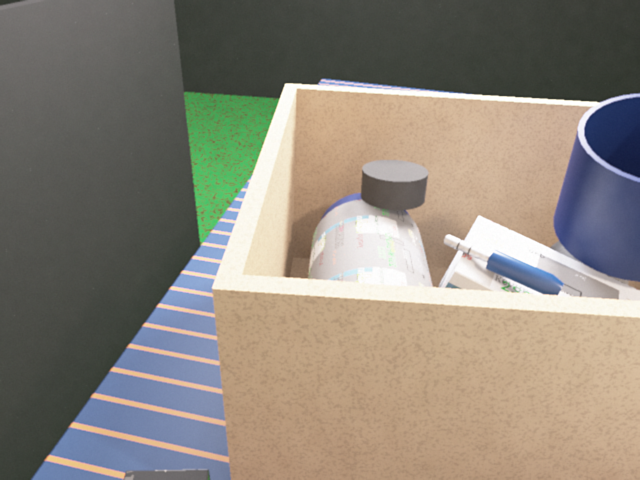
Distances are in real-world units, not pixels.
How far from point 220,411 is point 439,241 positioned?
0.25m

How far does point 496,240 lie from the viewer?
0.32m

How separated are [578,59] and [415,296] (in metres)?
3.16

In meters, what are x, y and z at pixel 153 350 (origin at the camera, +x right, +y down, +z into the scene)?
(-0.129, 0.085, 0.380)

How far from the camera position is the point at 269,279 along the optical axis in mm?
189

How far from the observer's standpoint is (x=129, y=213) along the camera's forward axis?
950 millimetres

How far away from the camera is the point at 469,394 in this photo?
209 millimetres

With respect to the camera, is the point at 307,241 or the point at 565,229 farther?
the point at 307,241

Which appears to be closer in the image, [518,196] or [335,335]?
[335,335]

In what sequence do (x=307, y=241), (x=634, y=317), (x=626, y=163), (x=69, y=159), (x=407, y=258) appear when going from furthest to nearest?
(x=69, y=159), (x=307, y=241), (x=626, y=163), (x=407, y=258), (x=634, y=317)

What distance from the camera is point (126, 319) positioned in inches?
39.38

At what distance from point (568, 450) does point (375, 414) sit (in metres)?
0.09

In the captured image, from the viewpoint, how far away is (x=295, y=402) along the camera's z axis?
0.713 ft

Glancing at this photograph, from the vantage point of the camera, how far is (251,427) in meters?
0.23

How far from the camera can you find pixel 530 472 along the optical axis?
238 millimetres

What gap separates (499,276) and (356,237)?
9.2 centimetres

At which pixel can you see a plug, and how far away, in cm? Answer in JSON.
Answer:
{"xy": [511, 268], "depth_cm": 28.3}

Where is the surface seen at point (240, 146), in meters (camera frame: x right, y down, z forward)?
(-0.392, -0.461, 2.422)
